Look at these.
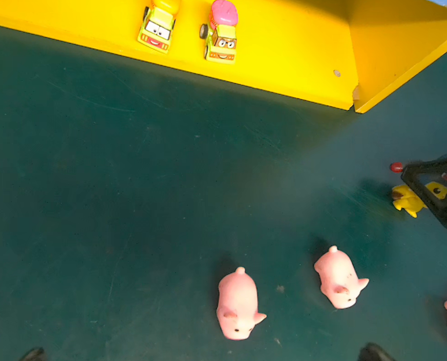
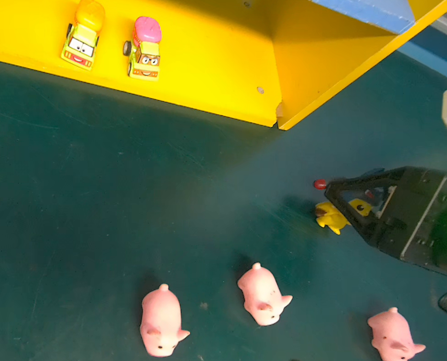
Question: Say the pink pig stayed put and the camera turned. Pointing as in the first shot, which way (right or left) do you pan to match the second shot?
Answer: Right

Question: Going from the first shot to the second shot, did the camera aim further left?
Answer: No

